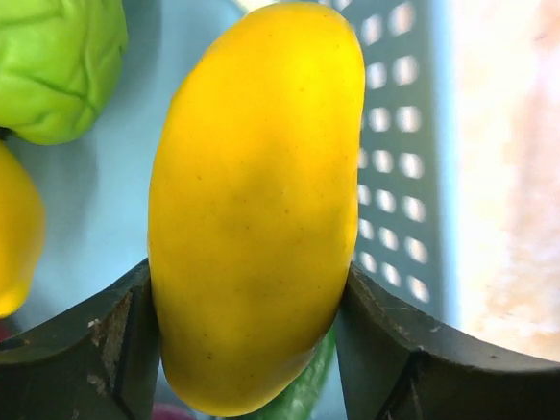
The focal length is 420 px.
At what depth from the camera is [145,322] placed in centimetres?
10.4

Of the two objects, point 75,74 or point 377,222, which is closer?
point 75,74

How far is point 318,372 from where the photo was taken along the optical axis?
0.670ft

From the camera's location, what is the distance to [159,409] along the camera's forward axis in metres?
0.172

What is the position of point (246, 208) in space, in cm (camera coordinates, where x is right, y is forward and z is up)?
(-0.7, 9.0, 0.0)

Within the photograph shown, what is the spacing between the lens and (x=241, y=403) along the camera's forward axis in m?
0.114

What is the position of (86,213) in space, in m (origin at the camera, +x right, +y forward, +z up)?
(-0.084, 0.174, -0.002)

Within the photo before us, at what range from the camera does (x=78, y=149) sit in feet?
0.549

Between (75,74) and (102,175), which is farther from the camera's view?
(102,175)

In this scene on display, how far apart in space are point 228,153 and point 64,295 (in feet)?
0.438

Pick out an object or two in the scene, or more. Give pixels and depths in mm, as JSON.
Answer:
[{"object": "dark green cucumber", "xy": [285, 412], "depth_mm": 196}]

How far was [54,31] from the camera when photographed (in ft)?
0.352

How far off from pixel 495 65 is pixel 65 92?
21.0 cm

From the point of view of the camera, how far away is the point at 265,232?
0.302 feet

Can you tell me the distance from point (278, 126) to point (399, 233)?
8.3 centimetres

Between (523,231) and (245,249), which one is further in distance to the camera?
(523,231)

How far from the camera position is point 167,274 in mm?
100

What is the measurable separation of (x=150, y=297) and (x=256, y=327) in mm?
31
